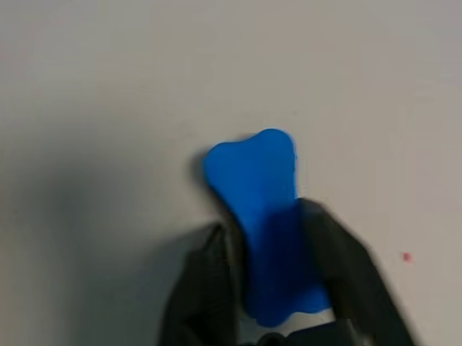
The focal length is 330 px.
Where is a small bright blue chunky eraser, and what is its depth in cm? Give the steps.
Location: (269, 225)
Opposite edges: (243, 140), (297, 311)
Apparent size = √((297 − 243)² + (311 − 140)²) = 179 px
Real size ≈ 7.1 cm
Depth = focal length × real size ÷ apparent size = 330 × 7.1 ÷ 179 = 13.1 cm
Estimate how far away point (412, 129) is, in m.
0.163
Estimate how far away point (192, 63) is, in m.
0.161
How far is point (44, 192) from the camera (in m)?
0.151
